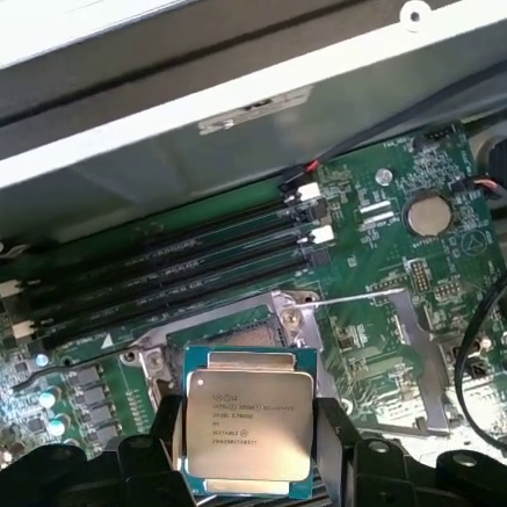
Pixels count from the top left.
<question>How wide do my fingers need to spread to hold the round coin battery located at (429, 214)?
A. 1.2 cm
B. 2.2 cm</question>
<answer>B</answer>
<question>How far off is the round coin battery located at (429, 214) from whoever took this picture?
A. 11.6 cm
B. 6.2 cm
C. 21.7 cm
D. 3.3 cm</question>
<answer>C</answer>
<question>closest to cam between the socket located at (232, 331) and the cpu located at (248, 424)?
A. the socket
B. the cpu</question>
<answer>B</answer>
